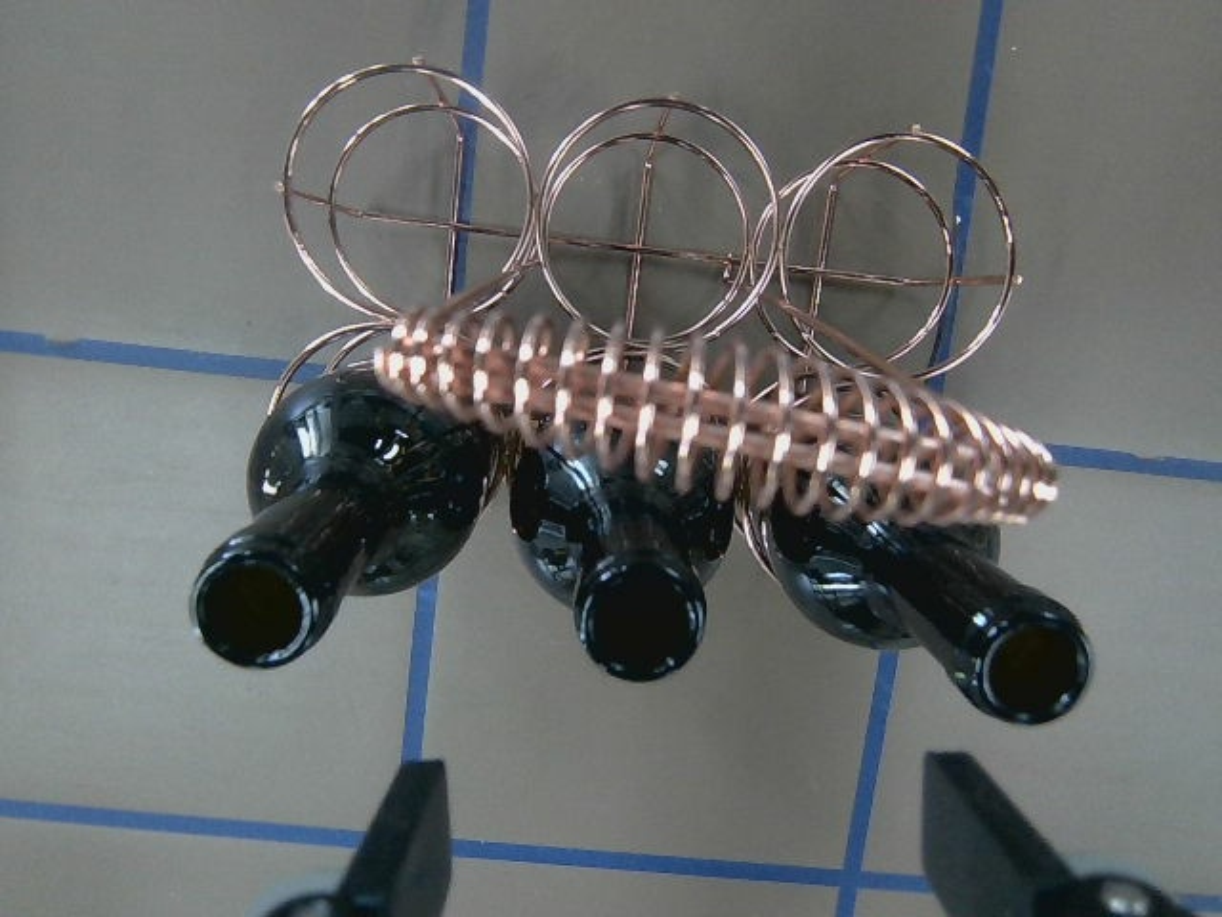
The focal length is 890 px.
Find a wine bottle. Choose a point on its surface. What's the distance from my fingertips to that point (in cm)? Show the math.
Where the fingertips would meet: at (680, 778), depth ~ 16.0 cm
Wine bottle: at (367, 486), depth ~ 24.5 cm
Ahead = object depth - fingertip depth = 24.5 - 16.0 = 8.5 cm
Right of the fingertips ~ -8.0 cm
Down from the fingertips ~ -5.0 cm
Distance = sqrt(ahead**2 + right**2 + down**2) = sqrt(8.5**2 + (-8.0)**2 + (-5.0)**2) = 12.7 cm
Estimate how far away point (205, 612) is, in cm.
18.2
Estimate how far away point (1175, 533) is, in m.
0.456
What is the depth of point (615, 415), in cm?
11.1
